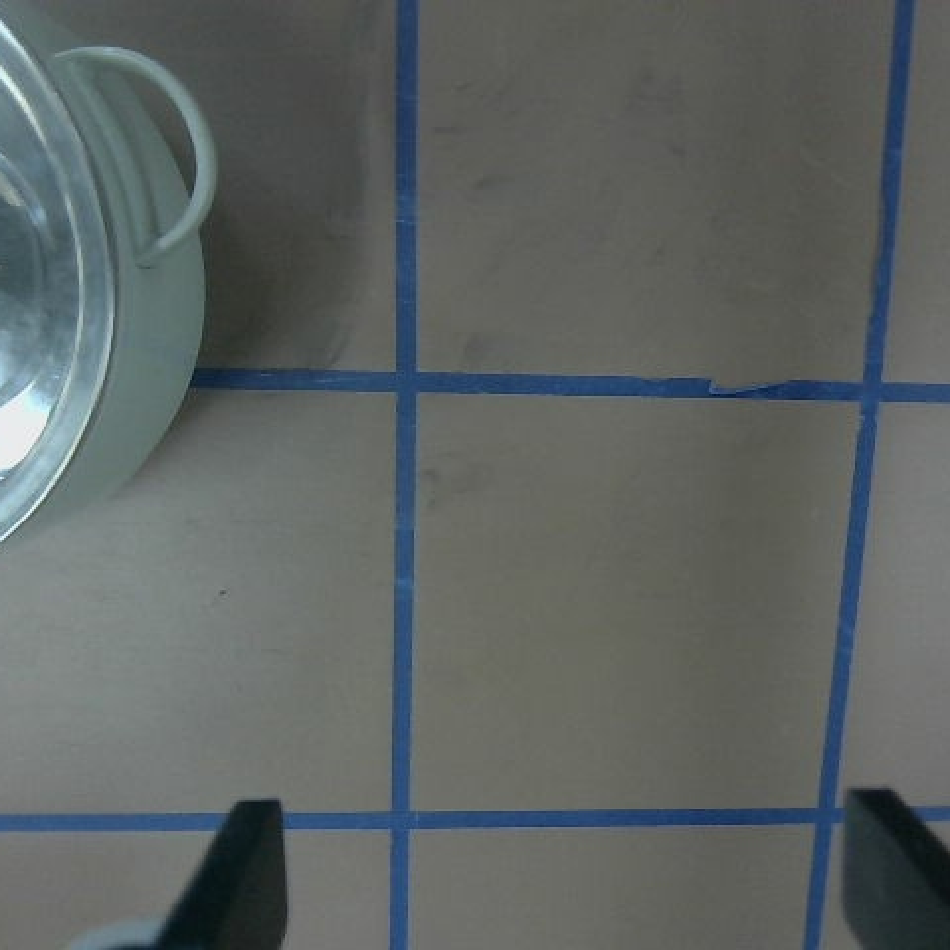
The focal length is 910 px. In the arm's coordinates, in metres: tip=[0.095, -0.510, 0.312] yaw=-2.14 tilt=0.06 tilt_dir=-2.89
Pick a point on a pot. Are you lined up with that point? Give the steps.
Pot: at (28, 285)
Spot straight below the gripper: (487, 509)
Offset right in the image ≈ -0.196 m
Offset up in the image ≈ 0.111 m
Image right, in the arm's axes = (cos(yaw), sin(yaw)) = (cos(-2.14), sin(-2.14)) = (-0.539, -0.842)
Image up, in the arm's axes = (-sin(yaw), cos(yaw)) = (0.842, -0.539)
Move = offset right × image right + offset up × image up = -0.196 × (-0.539, -0.842) + 0.111 × (0.842, -0.539) = (0.199, 0.105) m
Goal = tip + move = (0.095, -0.510) + (0.199, 0.105) = (0.294, -0.405) m
Length of the move = √(0.199² + 0.105²) = 0.225 m
Lined up (within 0.02 m)? 0.225 ≥ 0.02, so no
